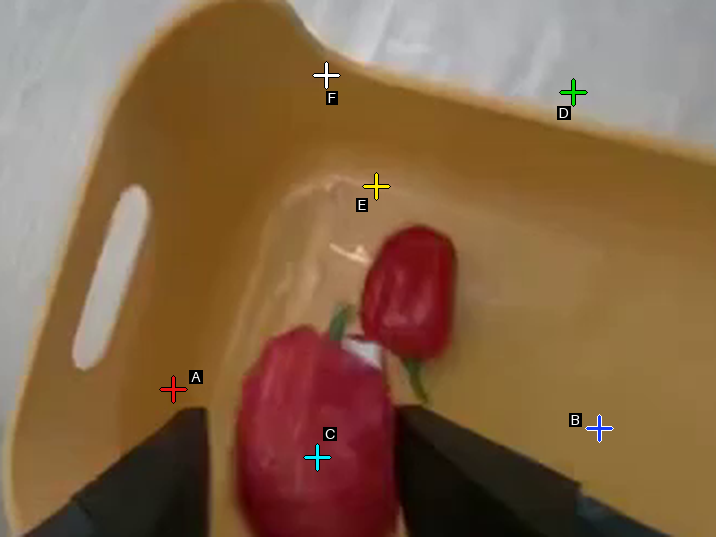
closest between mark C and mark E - Mark C
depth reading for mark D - 8.9 inches
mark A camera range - 8.4 inches
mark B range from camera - 8.2 inches
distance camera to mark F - 7.2 inches
